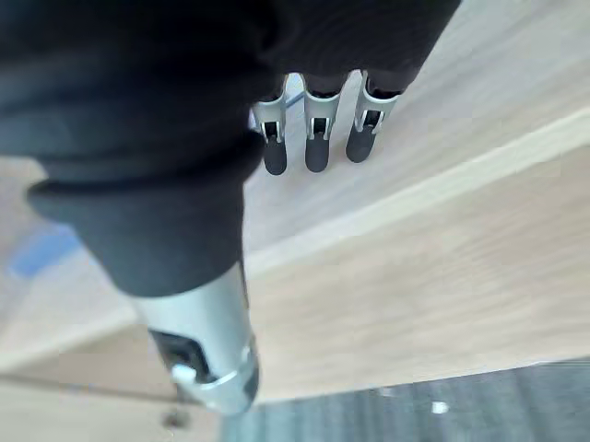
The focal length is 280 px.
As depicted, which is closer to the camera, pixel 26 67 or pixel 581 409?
pixel 26 67

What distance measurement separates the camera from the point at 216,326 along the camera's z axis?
0.074 m

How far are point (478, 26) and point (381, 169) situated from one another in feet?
0.284

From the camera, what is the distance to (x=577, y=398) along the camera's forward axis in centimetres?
35.0

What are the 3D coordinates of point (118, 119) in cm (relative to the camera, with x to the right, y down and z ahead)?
(-2.5, -1.7, 4.2)

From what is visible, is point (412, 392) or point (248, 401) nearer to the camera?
point (248, 401)

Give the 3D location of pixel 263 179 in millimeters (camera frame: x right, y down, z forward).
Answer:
(-15, -35, 184)

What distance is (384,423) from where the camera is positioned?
1.533ft

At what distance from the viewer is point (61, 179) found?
0.165 ft

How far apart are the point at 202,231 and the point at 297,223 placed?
0.089 meters

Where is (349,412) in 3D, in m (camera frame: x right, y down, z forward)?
(0.115, 0.331, 0.507)

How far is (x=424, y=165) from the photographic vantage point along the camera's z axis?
0.383 ft

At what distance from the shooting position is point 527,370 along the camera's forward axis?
39.6 cm

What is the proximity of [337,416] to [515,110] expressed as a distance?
0.567 metres

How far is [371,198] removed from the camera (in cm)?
12.5

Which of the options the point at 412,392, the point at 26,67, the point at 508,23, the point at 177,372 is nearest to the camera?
the point at 26,67

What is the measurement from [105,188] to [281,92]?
0.269ft

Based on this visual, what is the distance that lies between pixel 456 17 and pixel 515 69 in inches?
2.40

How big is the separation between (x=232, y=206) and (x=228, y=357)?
45mm

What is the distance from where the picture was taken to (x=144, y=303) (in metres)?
0.069

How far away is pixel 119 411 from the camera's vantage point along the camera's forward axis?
42.4 centimetres

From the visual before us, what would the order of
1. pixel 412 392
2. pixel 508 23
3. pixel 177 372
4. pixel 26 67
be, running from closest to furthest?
pixel 26 67, pixel 177 372, pixel 508 23, pixel 412 392

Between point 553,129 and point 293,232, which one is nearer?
point 553,129
